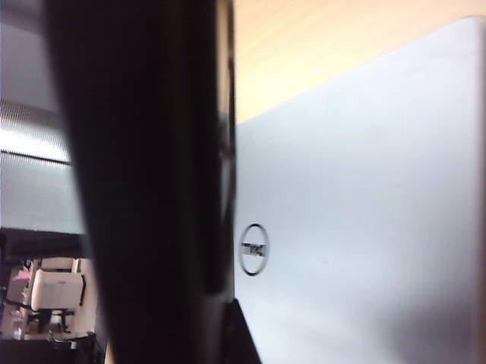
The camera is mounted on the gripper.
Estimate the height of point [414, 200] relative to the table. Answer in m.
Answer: 0.019
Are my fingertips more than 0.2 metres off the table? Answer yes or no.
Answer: no
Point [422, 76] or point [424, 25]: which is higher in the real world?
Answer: point [422, 76]
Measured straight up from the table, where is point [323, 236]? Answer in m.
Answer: 0.017
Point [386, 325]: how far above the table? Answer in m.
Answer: 0.017
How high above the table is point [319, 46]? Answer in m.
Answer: 0.000
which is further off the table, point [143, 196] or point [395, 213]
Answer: point [143, 196]
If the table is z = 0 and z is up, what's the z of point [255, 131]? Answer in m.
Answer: 0.019
